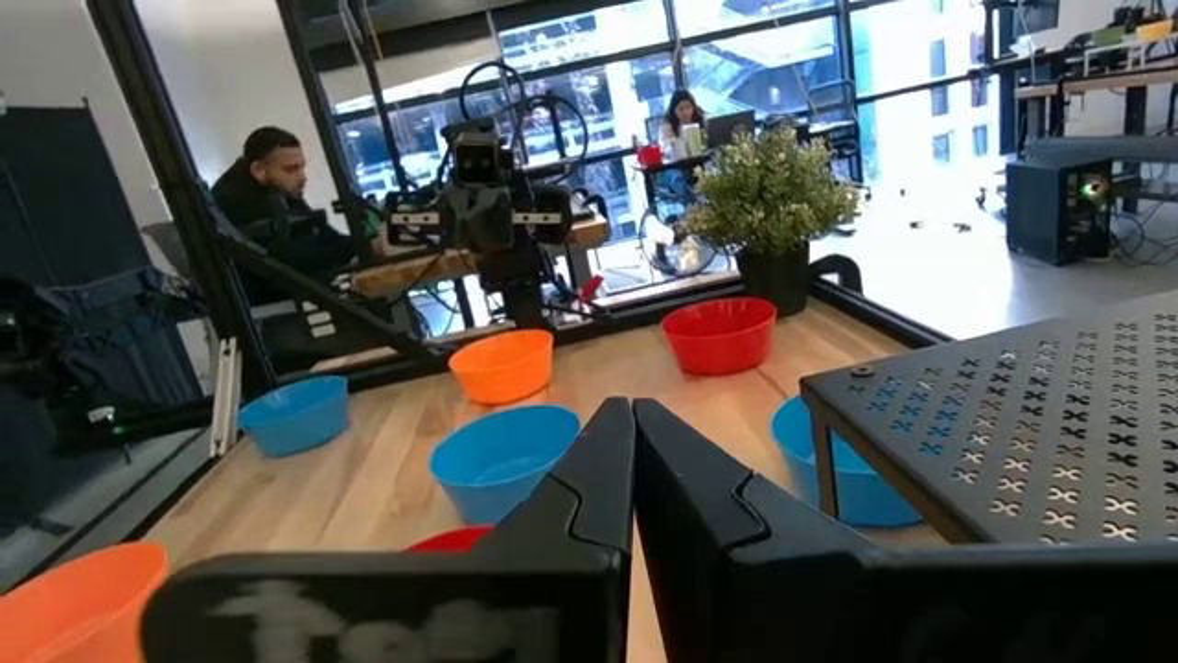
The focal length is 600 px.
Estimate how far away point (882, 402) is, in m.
0.22
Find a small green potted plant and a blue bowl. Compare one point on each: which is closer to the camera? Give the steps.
Small green potted plant: pixel (775, 199), depth ≈ 62.6 cm
Blue bowl: pixel (492, 461), depth ≈ 49.7 cm
Comparison: 49.7 < 62.6
Closer to the camera: blue bowl
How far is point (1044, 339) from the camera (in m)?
0.23
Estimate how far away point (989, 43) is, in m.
3.75
